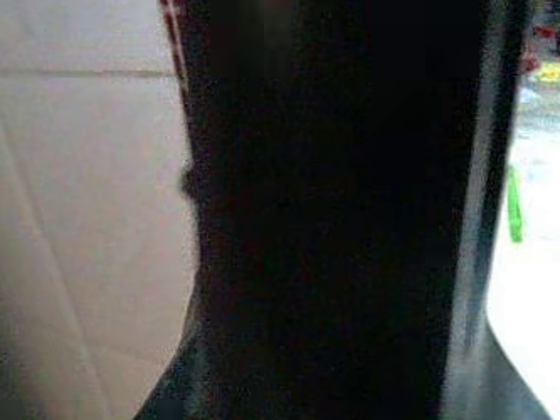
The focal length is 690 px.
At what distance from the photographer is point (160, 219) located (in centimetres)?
47.1

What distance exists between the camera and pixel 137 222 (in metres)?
0.49

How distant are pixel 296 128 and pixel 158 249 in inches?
17.60

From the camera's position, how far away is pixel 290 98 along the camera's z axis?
51 millimetres

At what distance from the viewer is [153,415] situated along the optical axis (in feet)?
0.23

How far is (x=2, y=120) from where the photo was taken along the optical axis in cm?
51.3

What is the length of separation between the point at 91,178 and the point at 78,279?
11.8cm

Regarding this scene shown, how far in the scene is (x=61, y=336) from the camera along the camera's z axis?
63.6 cm

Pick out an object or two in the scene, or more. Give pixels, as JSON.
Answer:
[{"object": "dark handle", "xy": [350, 249]}]

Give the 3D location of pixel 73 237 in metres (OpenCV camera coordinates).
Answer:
(-0.165, 0.022, 0.542)

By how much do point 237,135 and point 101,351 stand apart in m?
0.59

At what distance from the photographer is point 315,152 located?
0.167 ft

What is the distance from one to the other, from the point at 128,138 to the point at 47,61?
0.07 m

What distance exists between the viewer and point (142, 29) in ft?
1.30

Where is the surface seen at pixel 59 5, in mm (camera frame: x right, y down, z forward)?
(-134, -124, 423)
